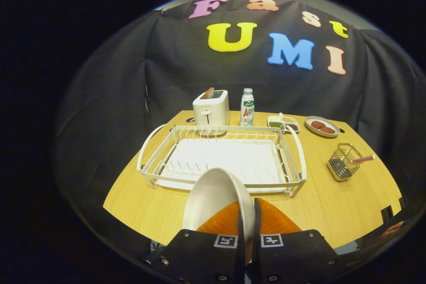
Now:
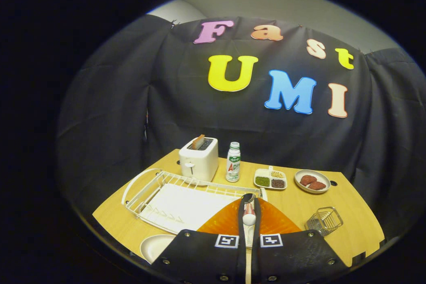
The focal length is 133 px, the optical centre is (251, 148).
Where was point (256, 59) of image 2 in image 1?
[255, 24]
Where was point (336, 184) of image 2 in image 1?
[343, 131]
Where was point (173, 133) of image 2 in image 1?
[177, 97]
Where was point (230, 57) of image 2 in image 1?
[229, 24]
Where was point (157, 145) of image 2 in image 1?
[160, 113]
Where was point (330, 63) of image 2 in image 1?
[326, 31]
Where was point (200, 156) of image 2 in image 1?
[215, 102]
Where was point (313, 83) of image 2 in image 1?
[312, 44]
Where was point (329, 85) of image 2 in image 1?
[327, 47]
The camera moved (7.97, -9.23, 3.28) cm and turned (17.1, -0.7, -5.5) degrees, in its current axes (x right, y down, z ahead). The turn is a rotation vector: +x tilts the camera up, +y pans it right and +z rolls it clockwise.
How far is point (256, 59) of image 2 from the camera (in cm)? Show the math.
In image 1: (255, 24)
Lens distortion: too large to triangulate
Depth by eye ≈ 70.7 cm
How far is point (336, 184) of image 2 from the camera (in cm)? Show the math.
In image 1: (343, 131)
Lens distortion: too large to triangulate
Depth by eye ≈ 57.9 cm
